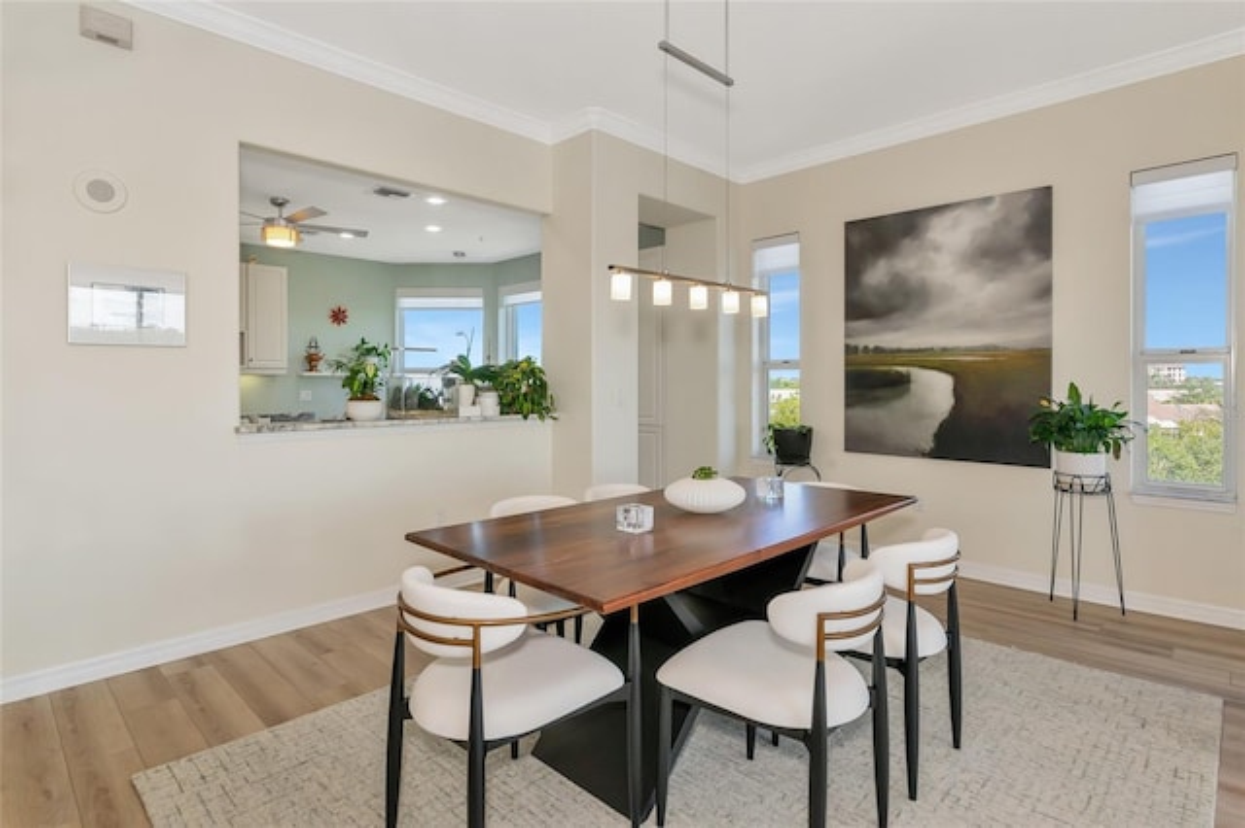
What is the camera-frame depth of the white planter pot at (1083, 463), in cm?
367.6
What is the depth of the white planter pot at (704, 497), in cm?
265.4
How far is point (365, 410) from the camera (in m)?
3.973
